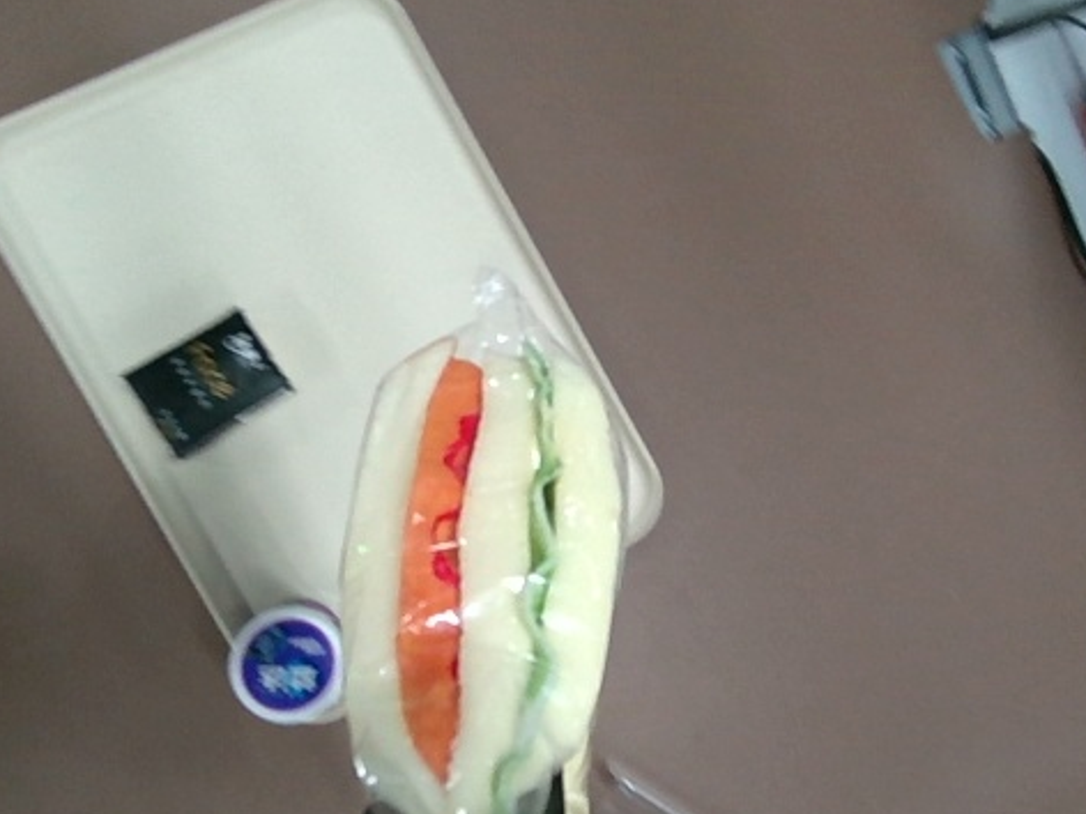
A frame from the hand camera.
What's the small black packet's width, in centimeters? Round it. 7 centimeters
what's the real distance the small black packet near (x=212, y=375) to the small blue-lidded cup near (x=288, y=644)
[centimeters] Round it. 16 centimeters
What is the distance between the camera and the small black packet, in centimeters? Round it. 48 centimeters
